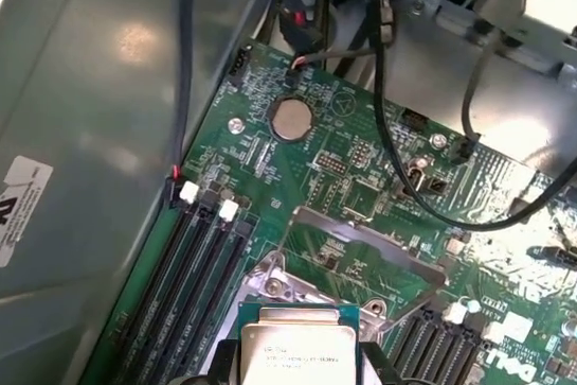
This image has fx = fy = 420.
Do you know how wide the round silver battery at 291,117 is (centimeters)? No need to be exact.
2 centimeters, roughly.

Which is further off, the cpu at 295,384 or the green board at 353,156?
It's the green board.

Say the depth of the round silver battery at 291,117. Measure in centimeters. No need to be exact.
Somewhere near 21 centimeters.

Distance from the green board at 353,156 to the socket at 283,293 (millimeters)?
Approximately 77 millimeters.

